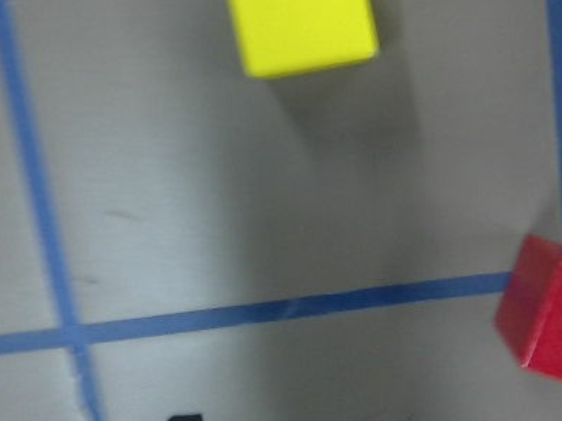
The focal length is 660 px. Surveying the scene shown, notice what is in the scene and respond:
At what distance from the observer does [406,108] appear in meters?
0.29

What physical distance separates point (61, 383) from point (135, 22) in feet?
0.57

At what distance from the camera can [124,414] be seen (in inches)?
13.03

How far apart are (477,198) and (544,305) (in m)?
0.06

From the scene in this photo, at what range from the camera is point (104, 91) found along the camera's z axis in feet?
0.99

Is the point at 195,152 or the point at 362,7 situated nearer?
the point at 362,7

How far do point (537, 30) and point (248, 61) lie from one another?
133 mm

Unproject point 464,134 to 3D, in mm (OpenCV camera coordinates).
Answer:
(83, -35, 293)

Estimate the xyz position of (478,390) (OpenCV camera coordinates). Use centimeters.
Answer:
(9.6, 8.8, 31.7)

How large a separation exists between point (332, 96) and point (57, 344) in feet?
0.57

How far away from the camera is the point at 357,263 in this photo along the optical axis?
0.31m

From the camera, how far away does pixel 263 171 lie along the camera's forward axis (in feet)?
0.99

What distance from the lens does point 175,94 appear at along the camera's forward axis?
29.9 centimetres

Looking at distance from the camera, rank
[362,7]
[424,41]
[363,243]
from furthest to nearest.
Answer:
[363,243], [424,41], [362,7]

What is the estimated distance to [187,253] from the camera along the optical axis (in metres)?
0.31

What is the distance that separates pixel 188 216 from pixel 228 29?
8.7 cm

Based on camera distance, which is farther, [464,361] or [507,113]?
[464,361]

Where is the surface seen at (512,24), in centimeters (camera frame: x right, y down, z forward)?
(10.3, -8.2, 28.2)

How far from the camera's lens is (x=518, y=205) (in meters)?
0.30

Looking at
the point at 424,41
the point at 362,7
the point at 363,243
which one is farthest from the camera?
the point at 363,243

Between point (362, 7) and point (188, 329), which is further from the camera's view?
point (188, 329)

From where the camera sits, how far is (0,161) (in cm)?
31.1

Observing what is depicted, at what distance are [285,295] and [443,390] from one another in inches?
3.56
